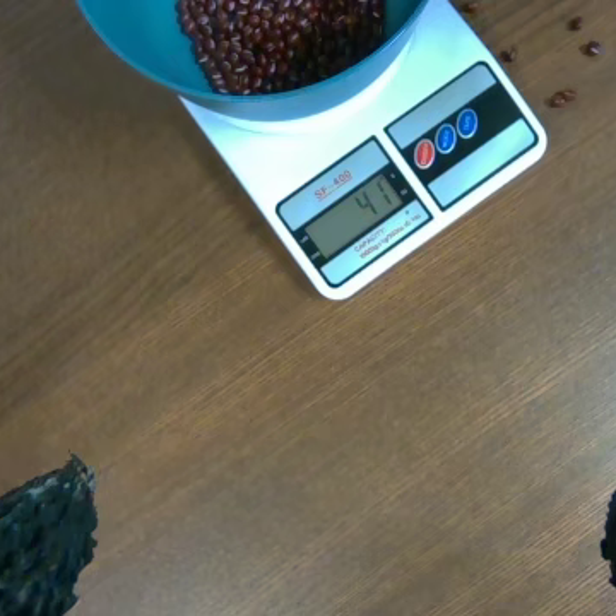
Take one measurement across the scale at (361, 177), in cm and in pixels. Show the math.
True size: about 15.2 cm
Edge pixels: (257, 204), (481, 45)
Apparent size = sqrt((481 - 257)^2 + (204 - 45)^2) = 275 px
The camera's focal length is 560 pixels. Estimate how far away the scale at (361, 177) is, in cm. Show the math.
Distance = focal length * true size / apparent size = 560 * 15.2 / 275 = 31.0 cm
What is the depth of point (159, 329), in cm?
31.9
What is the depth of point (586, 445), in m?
0.31
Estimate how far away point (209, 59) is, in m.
0.29
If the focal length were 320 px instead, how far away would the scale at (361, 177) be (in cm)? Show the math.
Distance = focal length * true size / apparent size = 320 * 15.2 / 275 = 17.7 cm
